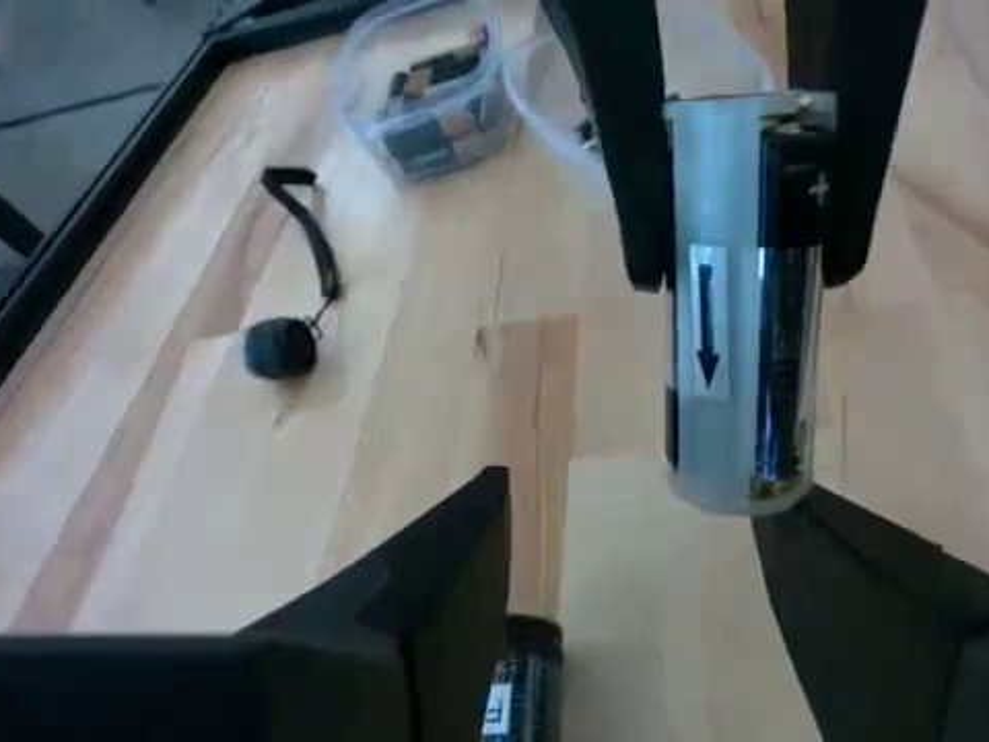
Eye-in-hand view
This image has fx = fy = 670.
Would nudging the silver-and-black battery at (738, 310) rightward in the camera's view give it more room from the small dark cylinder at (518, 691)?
yes
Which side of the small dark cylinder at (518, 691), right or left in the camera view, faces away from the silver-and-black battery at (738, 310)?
left
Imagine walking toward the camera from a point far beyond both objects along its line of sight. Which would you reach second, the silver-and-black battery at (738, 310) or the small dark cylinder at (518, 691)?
the silver-and-black battery
